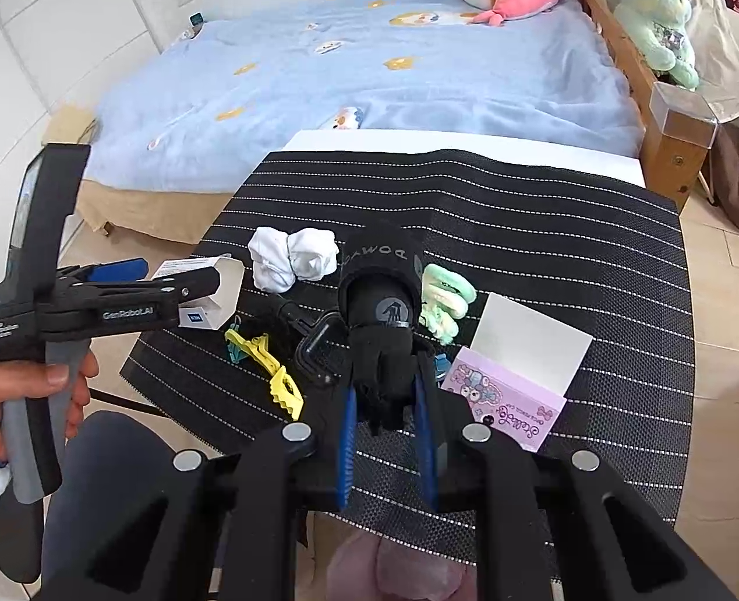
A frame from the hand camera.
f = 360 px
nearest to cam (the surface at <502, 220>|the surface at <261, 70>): surface at <502, 220>
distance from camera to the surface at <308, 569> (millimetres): 497
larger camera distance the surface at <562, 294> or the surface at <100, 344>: surface at <100, 344>
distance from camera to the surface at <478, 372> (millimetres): 180
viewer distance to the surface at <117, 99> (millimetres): 1041
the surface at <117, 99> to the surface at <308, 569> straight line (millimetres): 1686
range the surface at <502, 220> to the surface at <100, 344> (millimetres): 1354
